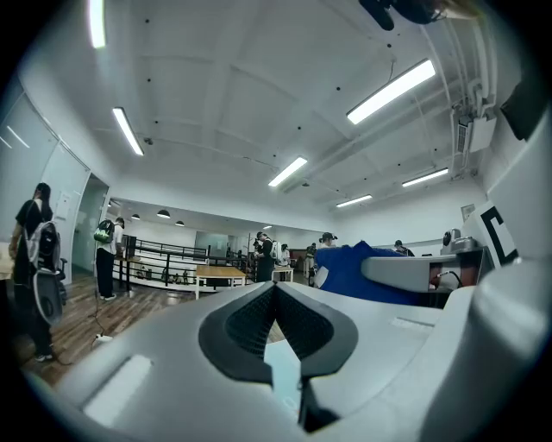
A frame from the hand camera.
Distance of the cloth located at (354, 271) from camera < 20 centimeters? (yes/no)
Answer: Yes
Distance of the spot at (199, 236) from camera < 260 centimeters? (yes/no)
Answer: No
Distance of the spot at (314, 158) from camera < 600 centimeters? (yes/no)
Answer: Yes
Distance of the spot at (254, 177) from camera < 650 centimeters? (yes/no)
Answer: Yes
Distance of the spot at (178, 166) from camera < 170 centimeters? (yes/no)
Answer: No
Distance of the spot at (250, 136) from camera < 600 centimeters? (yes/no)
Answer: Yes
